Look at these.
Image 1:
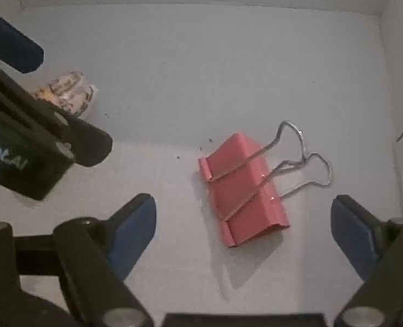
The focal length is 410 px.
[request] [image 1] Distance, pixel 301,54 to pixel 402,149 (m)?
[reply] They're about 0.09 m apart.
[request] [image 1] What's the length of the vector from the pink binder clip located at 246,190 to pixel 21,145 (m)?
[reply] 0.12 m or so.
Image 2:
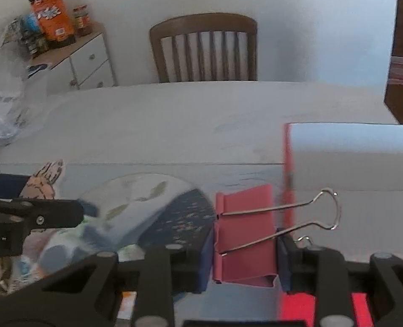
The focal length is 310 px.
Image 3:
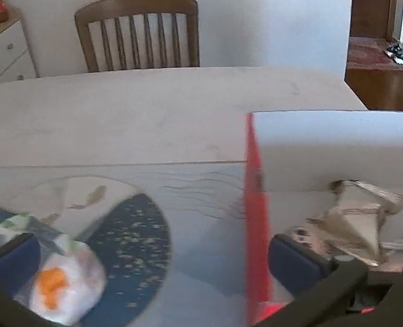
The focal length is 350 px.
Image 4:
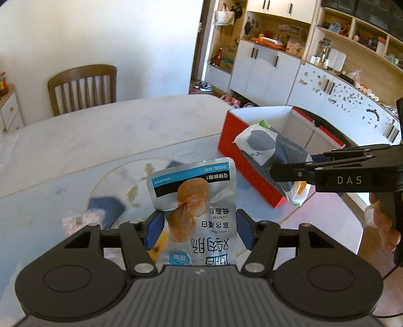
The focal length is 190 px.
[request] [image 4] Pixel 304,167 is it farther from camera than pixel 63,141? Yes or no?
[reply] No.
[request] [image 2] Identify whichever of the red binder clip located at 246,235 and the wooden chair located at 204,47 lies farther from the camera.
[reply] That would be the wooden chair.
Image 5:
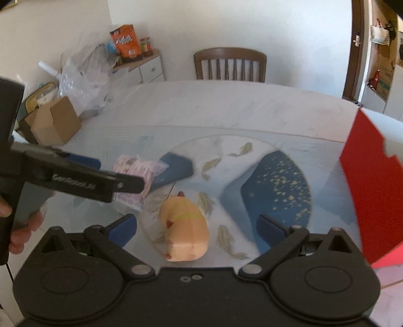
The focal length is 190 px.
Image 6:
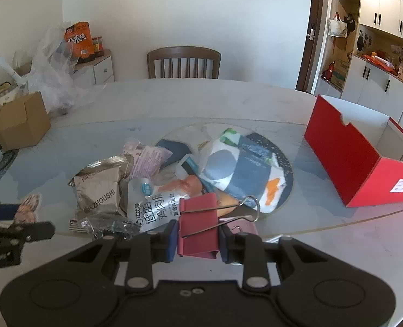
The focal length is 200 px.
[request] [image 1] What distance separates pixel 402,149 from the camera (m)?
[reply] Roughly 0.20 m from the viewpoint.
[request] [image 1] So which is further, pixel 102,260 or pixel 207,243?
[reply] It would be pixel 207,243.
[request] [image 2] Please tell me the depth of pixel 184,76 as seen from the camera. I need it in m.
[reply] Close to 1.39 m.
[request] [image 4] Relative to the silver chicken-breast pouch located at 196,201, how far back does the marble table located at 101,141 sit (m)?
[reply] Around 0.29 m, I think.
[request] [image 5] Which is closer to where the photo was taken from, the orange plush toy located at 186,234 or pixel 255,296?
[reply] Pixel 255,296 is the nearer one.
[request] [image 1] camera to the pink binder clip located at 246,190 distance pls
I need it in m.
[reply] Estimated at 0.19 m.
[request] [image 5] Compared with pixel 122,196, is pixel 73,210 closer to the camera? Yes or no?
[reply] No.
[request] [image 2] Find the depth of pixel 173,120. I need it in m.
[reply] It's 0.61 m away.
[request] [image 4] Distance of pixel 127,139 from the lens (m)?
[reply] 0.44 m.
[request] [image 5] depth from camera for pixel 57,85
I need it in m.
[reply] That's 0.57 m.
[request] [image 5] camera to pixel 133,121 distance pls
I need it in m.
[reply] Roughly 0.43 m.
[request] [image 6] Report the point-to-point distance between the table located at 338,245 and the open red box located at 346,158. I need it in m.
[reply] It comes to 0.14 m.
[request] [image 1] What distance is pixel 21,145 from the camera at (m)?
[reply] About 0.10 m from the camera.
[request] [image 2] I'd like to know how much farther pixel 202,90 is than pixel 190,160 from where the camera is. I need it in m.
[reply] Approximately 0.19 m.
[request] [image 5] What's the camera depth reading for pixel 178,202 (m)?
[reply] Roughly 0.19 m from the viewpoint.
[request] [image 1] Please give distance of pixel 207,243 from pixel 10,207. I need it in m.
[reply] 0.12 m
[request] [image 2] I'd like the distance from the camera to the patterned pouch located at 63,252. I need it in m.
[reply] I'd estimate 0.29 m.
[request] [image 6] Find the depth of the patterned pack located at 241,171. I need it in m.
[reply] I'd estimate 0.22 m.
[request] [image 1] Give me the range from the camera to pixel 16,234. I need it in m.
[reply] Around 0.21 m.
